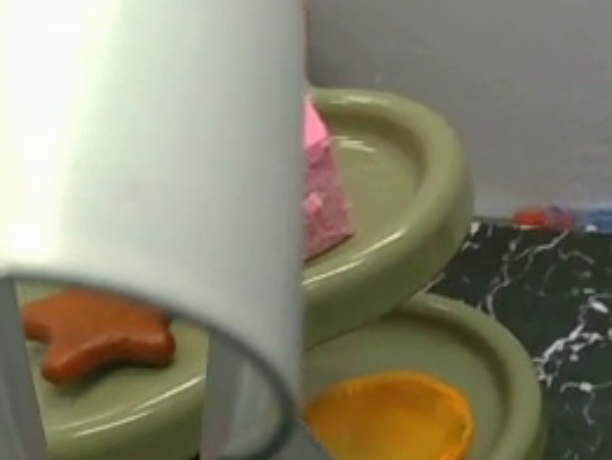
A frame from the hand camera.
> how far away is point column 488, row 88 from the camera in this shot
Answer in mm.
That's 702 millimeters.
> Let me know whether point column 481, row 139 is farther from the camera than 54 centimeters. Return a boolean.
true
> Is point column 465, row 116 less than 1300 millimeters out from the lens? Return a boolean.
true
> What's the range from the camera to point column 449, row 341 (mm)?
Approximately 413 millimeters.
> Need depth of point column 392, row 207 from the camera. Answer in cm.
28.9 centimeters.
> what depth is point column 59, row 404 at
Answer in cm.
25.2 centimeters from the camera.
